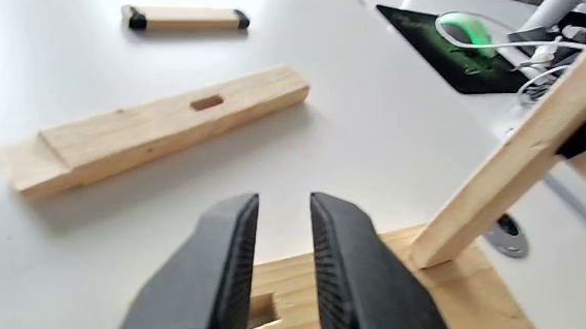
Q1. Could you tell me whether the loose slotted leg would fit into a gap 3 cm wide? Answer yes or no.
A1. No.

Q2. Need the loose slotted leg's length. Report lengths in centimetres. Tell me briefly.
A2. Maybe 24.2 cm.

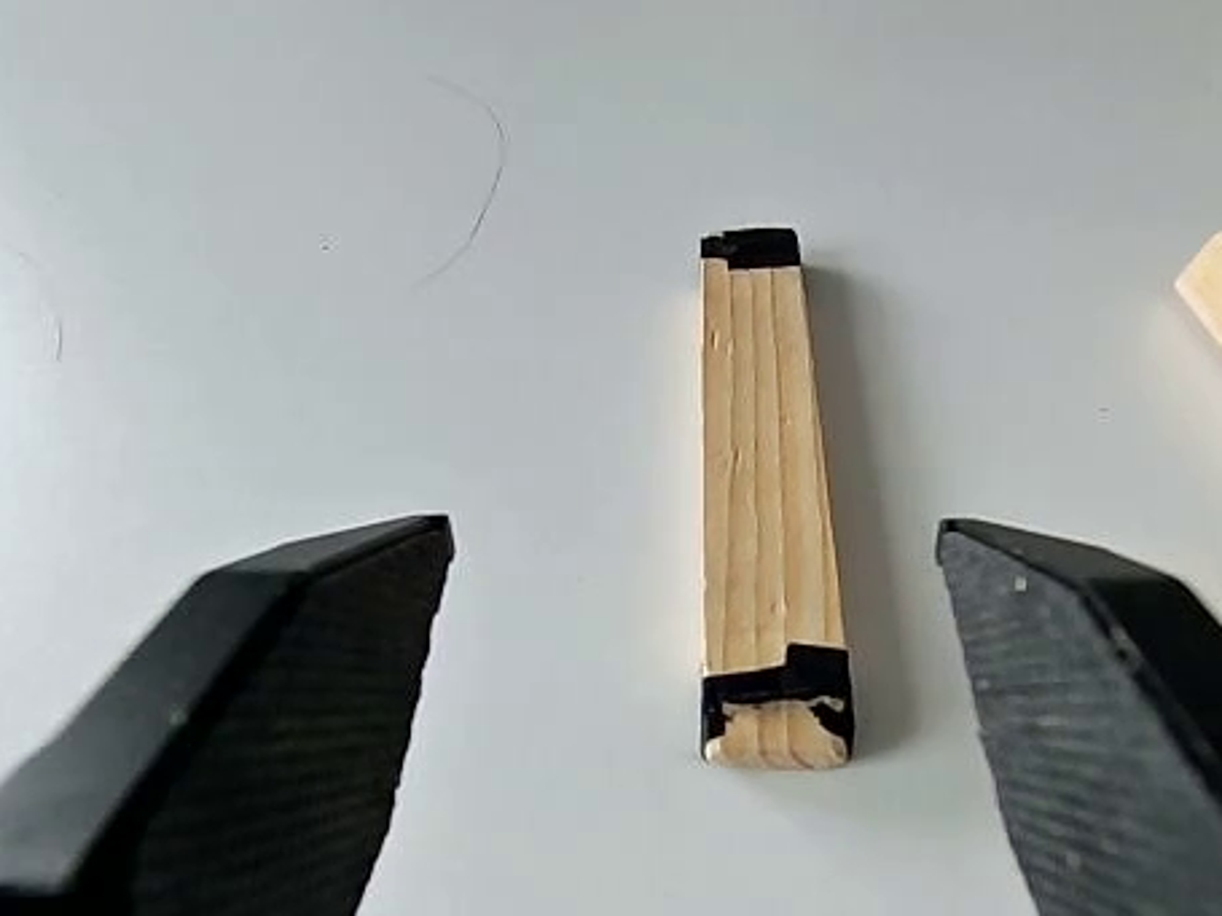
Q3. Could you tell me whether the loose crossbar would fit into a gap 6 cm wide? Answer yes or no.
A3. Yes.

